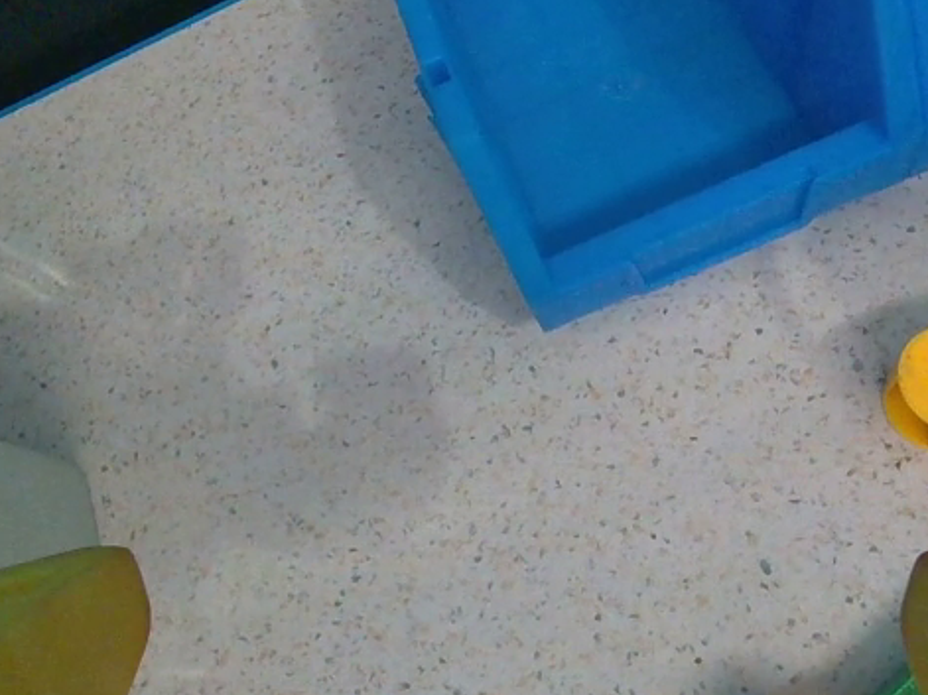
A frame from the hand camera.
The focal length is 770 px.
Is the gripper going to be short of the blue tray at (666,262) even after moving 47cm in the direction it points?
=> No.
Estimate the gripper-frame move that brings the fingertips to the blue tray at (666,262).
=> 5.6cm to the right, then 4.5cm down, then 20.5cm forward.
